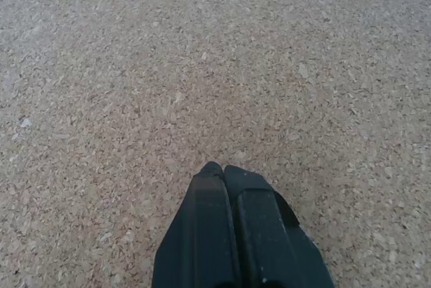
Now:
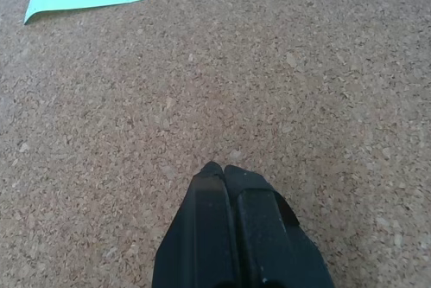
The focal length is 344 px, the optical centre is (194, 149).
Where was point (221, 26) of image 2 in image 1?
[237, 29]
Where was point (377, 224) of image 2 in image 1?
[374, 239]
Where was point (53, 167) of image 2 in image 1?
[53, 146]
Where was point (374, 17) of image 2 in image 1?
[387, 41]
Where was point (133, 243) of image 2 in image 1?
[129, 230]
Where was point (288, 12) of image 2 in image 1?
[305, 25]
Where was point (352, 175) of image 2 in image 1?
[354, 188]
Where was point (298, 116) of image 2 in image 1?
[305, 125]
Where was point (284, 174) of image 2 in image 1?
[287, 180]
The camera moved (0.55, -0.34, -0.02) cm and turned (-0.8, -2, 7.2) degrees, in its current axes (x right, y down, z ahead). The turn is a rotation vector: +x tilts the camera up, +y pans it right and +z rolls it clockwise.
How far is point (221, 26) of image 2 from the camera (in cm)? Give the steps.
In image 1: (237, 29)
Lens distortion: small
Corrected for the turn = (237, 29) rotated by (0.8, 2, -7.2) degrees = (234, 18)
Shift in x = 234 - 221 = 13 px
Pixels from centre = 234 - 194 = 40 px
Depth = (focal length * move right - pixels from centre * move ahead) / shift = (344 * 0.55 - 40 * (-0.02)) / 13 = (189.2 - (-0.8)) / 13 = 190 / 13 = 14.6 cm
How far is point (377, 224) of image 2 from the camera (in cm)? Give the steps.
In image 1: (374, 239)
Lens distortion: small
Corrected for the turn = (374, 239) rotated by (0.8, 2, -7.2) degrees = (399, 211)
Shift in x = 399 - 377 = 22 px
Pixels from centre = 399 - 194 = 205 px
Depth = (focal length * move right - pixels from centre * move ahead) / shift = (344 * 0.55 - 205 * (-0.02)) / 22 = (189.2 - (-4.1)) / 22 = 193.3 / 22 = 8.8 cm
